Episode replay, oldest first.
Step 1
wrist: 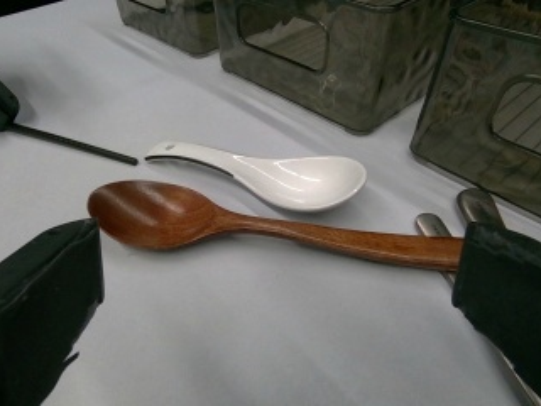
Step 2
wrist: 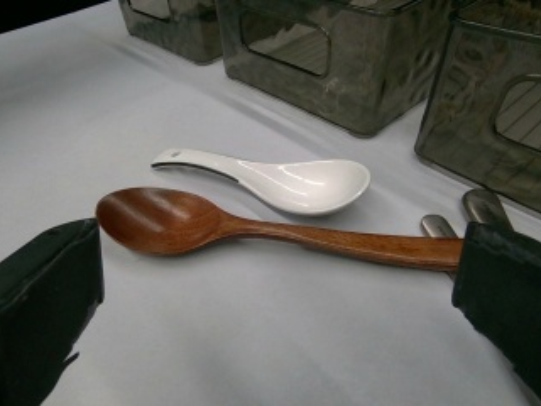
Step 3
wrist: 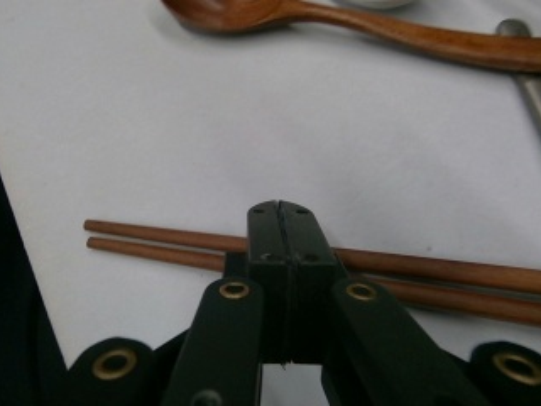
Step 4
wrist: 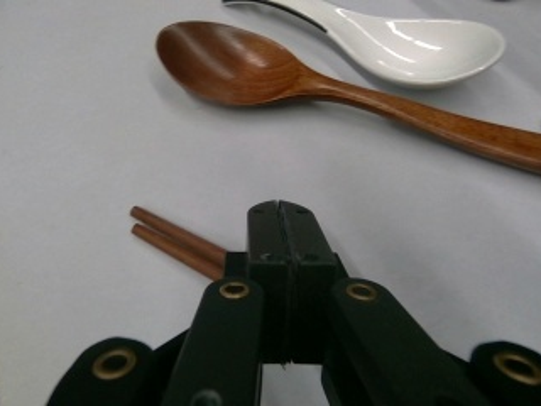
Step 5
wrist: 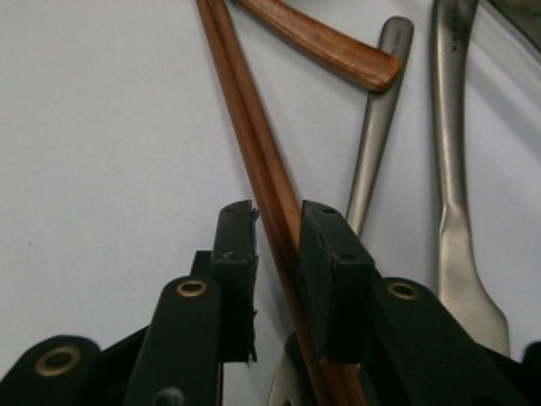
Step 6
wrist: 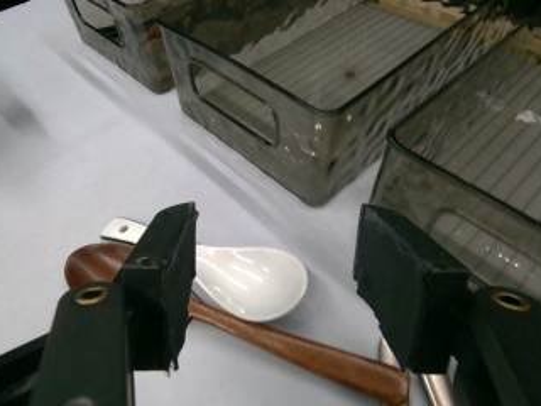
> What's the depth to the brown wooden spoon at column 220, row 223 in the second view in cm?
Approx. 17.8 cm
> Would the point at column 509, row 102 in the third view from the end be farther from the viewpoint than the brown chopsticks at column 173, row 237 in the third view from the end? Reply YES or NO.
YES
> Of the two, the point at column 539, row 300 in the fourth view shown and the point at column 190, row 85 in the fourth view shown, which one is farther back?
The point at column 190, row 85 in the fourth view shown
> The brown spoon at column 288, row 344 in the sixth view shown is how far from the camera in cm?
Approx. 17.6 cm
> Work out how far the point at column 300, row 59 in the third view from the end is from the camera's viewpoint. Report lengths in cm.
Approx. 15.8 cm
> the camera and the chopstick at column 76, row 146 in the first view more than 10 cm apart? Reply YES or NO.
YES
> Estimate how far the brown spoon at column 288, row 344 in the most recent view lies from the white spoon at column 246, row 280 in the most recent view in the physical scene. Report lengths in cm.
Approx. 3.8 cm
